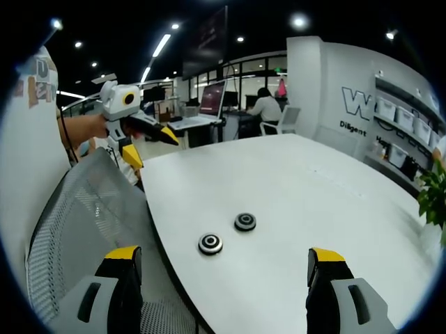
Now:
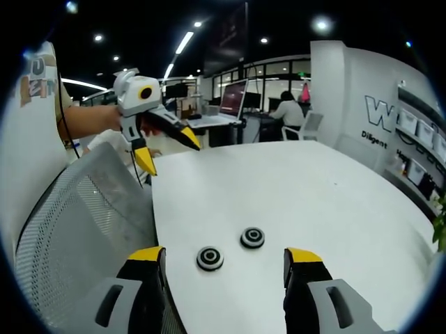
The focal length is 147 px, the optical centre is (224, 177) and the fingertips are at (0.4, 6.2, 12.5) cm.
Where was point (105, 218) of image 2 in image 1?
[105, 220]
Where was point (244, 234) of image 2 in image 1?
[238, 219]
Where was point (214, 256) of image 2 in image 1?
[214, 241]
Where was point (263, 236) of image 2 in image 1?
[255, 220]
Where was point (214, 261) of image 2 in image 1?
[214, 245]
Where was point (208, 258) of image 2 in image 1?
[208, 243]
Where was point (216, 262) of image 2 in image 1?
[216, 246]
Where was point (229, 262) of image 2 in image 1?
[227, 245]
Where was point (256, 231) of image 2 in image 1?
[247, 216]
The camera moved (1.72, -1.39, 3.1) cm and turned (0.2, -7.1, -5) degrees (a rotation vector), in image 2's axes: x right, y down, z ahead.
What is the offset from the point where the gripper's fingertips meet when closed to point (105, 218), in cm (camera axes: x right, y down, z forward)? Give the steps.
Match in image 1: (105, 220)
Lens distortion: too large to triangulate
Depth ≈ 19.1 cm
Right of the camera ≈ -21.2 cm
Down from the camera ≈ 7.3 cm
Offset = (right, down, depth) - fingertips = (-21.2, 7.3, 19.1) - (0.4, 6.2, 12.5) = (-21.6, 1.1, 6.6) cm
Would closing now pinch that exact spot? no
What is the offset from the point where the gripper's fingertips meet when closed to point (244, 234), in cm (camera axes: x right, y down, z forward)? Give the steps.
Match in image 1: (238, 219)
Lens distortion: too large to triangulate
Depth ≈ 24.8 cm
Right of the camera ≈ 3.6 cm
Down from the camera ≈ 10.2 cm
Offset = (right, down, depth) - fingertips = (3.6, 10.2, 24.8) - (0.4, 6.2, 12.5) = (3.2, 4.0, 12.3) cm
Would closing now pinch that exact spot? no
